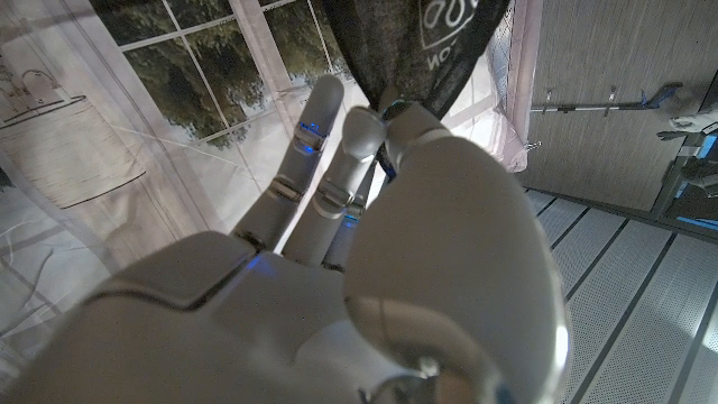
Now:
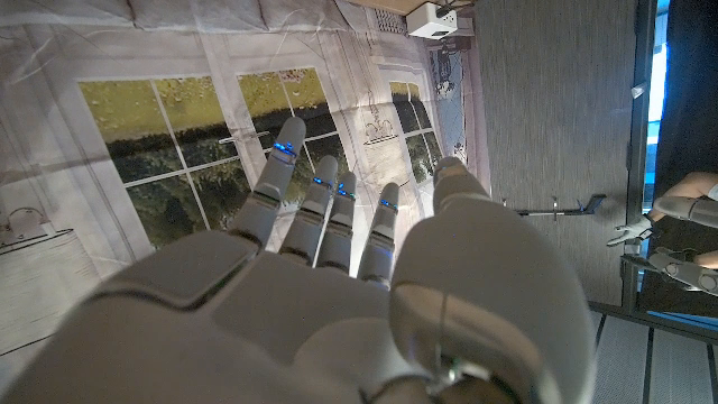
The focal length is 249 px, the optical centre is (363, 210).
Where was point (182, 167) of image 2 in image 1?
[175, 29]
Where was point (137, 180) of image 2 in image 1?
[131, 42]
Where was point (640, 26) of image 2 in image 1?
out of view
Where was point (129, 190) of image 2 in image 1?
[126, 54]
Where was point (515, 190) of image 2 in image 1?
[566, 77]
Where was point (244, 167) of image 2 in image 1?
[241, 30]
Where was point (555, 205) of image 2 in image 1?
[611, 98]
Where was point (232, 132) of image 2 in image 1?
out of view
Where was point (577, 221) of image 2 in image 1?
[632, 117]
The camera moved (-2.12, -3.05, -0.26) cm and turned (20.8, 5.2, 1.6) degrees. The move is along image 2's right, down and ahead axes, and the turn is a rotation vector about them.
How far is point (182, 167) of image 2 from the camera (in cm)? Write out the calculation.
In image 1: (175, 29)
Lens distortion: small, but non-square pixels can throw off triangulation
Depth: about 38.3 cm
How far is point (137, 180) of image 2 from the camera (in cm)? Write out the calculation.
In image 1: (131, 42)
Lens distortion: small, but non-square pixels can throw off triangulation
Depth: about 35.4 cm
